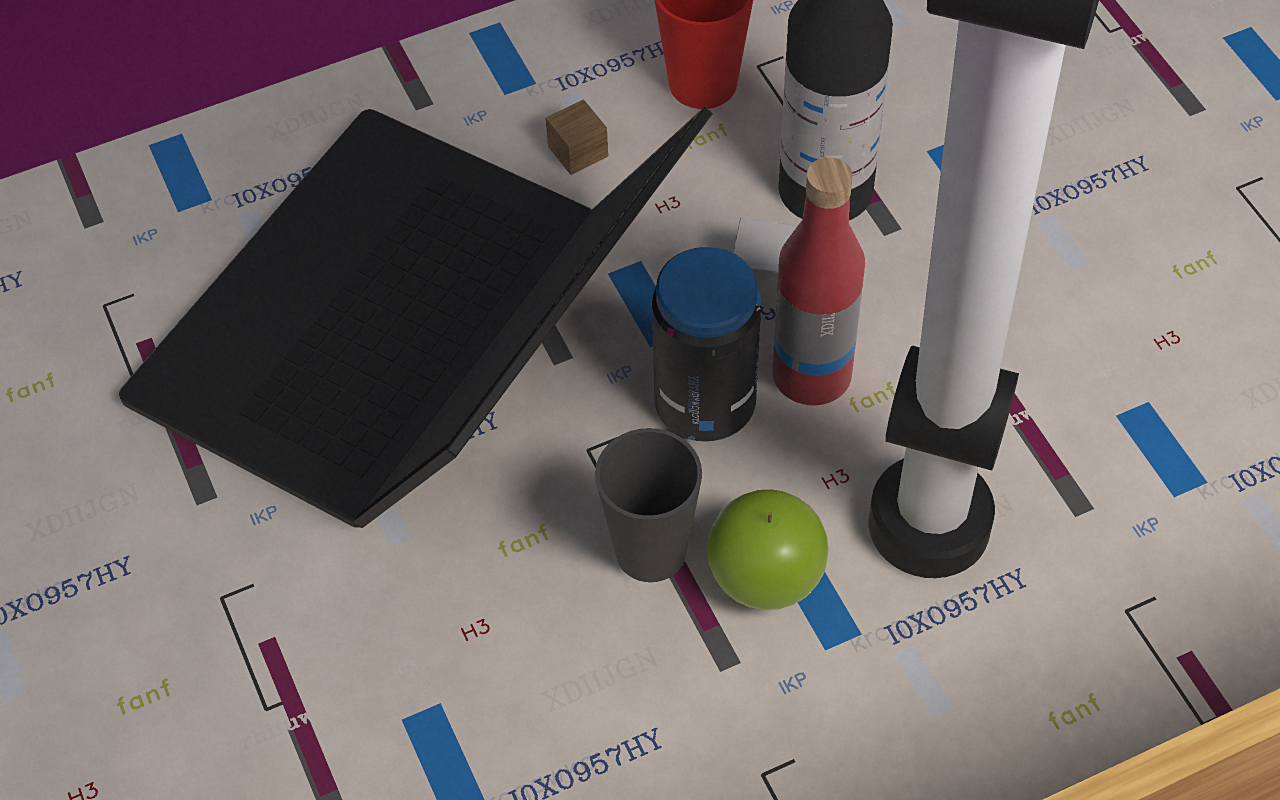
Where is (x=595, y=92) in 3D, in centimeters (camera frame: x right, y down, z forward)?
(-3.7, -25.5, 171.8)

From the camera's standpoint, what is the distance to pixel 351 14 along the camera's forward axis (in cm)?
281.5

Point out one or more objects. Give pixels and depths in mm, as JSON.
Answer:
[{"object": "bottle", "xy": [819, 292], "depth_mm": 1426}, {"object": "cup", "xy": [648, 489], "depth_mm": 1455}]

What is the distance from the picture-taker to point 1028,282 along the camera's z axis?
1601mm

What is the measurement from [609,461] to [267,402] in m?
0.29

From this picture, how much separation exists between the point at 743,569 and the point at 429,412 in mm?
283

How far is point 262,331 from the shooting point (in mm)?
1574

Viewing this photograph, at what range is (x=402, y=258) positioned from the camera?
160.9 cm

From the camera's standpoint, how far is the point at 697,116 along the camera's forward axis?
1.45m

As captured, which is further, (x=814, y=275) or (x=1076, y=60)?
(x=1076, y=60)

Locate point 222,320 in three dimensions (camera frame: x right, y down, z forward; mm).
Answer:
(-319, -61, 1581)

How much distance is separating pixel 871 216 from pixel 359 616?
1.698 feet

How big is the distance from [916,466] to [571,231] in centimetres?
38.0

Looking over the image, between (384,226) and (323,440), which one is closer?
(323,440)

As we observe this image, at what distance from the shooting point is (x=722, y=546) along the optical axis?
140.5 cm

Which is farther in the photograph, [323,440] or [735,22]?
[735,22]

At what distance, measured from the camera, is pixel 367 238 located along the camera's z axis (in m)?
1.62

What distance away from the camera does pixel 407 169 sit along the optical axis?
1.66m
